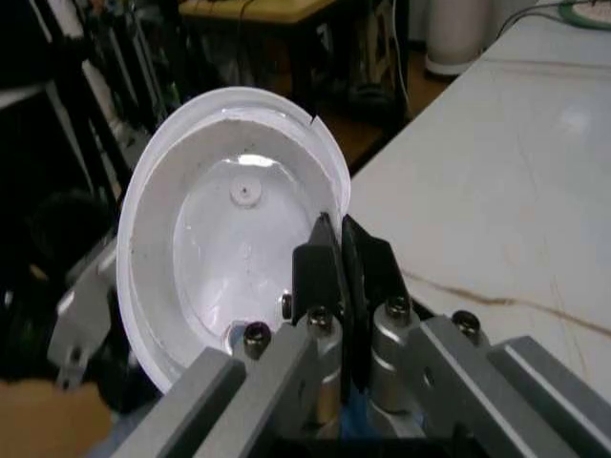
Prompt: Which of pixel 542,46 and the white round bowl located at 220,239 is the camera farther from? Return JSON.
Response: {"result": "pixel 542,46"}

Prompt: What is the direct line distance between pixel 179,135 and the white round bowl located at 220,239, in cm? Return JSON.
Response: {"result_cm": 4.4}

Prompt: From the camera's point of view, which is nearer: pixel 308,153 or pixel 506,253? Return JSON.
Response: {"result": "pixel 308,153"}

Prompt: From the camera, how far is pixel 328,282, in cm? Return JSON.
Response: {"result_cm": 10.2}

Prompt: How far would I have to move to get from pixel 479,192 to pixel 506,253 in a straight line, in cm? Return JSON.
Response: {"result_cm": 7.1}

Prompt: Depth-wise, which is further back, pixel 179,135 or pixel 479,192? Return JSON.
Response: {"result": "pixel 479,192"}

